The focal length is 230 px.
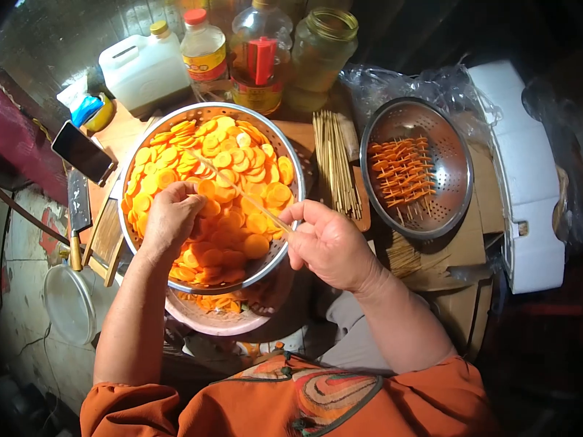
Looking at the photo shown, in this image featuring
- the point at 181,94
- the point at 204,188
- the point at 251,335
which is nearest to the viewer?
the point at 204,188

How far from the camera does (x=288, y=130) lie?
1.576 feet

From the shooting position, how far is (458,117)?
44.3cm

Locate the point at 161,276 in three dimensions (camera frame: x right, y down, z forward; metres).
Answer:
(-0.159, 0.073, 0.236)

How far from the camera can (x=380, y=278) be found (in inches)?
8.59

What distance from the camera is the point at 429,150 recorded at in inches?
22.67

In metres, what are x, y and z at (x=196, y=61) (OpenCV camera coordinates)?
(-0.149, -0.245, 0.266)

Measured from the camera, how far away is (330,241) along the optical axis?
0.22 m

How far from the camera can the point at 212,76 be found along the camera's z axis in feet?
1.06

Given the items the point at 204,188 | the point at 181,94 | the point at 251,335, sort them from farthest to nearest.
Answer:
1. the point at 251,335
2. the point at 181,94
3. the point at 204,188

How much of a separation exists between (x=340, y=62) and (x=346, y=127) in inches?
6.78

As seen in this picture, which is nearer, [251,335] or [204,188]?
[204,188]

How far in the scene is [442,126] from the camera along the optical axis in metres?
0.50

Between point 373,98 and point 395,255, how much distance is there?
486mm

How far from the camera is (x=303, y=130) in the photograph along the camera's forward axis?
0.49 m

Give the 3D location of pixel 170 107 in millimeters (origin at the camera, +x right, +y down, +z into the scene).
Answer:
(-286, -257, 424)

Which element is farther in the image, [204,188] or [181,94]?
[181,94]

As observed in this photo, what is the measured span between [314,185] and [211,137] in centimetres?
22.8

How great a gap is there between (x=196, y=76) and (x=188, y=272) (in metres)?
0.35

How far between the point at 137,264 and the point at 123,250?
0.766 ft

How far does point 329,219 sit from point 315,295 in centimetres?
53.2

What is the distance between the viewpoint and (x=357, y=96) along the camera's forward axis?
1.779ft

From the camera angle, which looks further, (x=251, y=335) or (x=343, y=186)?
(x=251, y=335)
